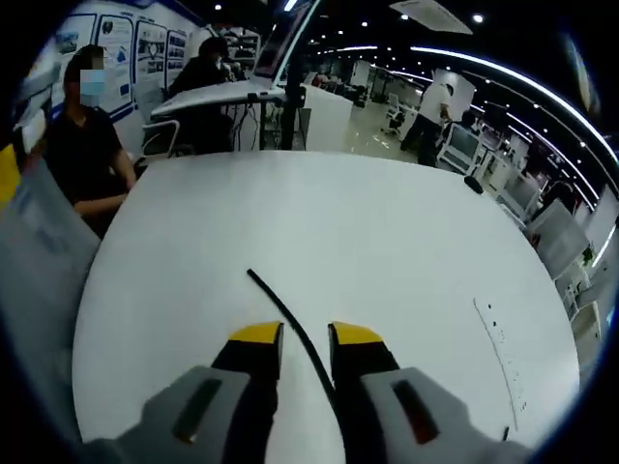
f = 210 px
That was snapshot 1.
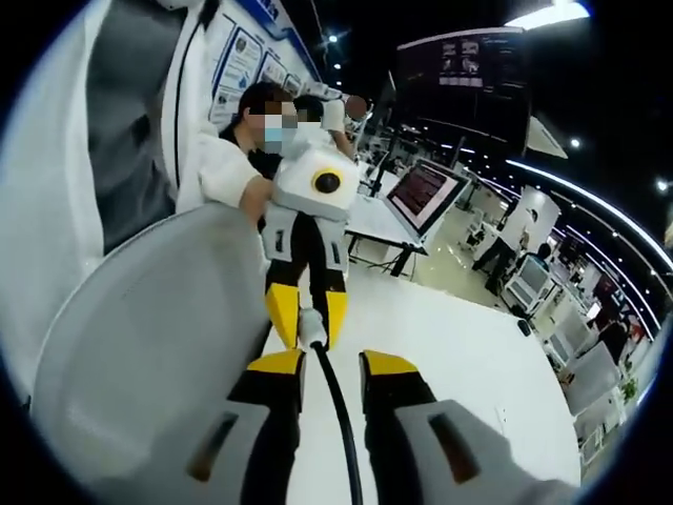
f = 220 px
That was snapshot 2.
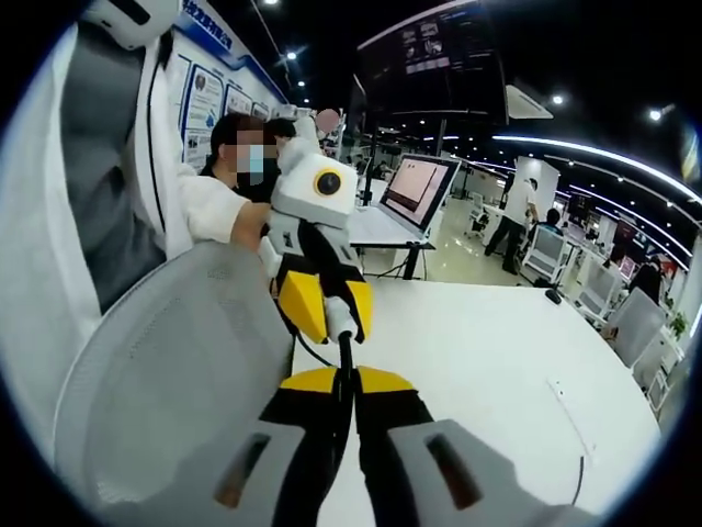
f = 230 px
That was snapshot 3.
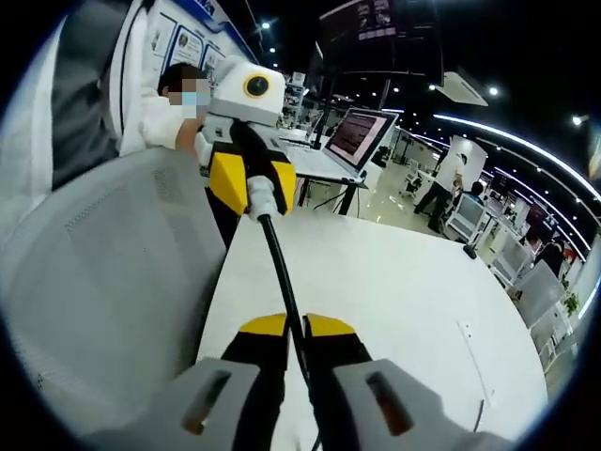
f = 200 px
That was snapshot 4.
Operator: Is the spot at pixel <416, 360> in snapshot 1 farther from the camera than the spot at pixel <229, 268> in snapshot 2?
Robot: no
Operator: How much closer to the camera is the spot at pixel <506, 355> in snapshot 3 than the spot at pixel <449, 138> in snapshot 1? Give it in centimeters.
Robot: 131.8 centimeters
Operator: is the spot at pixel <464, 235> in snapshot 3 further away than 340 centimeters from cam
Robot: yes
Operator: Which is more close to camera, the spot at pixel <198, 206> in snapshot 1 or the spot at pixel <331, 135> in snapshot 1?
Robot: the spot at pixel <198, 206> in snapshot 1
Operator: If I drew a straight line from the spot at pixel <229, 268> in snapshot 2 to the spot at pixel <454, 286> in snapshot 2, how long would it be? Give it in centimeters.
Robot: 282.5 centimeters
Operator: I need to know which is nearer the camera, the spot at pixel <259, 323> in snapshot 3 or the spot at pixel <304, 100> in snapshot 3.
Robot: the spot at pixel <259, 323> in snapshot 3
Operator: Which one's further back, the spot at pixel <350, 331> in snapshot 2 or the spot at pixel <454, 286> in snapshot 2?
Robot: the spot at pixel <454, 286> in snapshot 2
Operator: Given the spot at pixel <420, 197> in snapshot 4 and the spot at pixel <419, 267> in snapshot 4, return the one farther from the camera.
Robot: the spot at pixel <420, 197> in snapshot 4
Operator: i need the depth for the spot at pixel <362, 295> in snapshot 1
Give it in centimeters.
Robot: 21.8 centimeters
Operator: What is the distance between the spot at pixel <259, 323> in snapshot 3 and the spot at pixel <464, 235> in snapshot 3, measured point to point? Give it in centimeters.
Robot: 463.8 centimeters
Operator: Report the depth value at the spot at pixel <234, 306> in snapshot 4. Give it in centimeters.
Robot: 29.4 centimeters
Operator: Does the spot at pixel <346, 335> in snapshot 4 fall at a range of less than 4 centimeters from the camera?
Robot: no
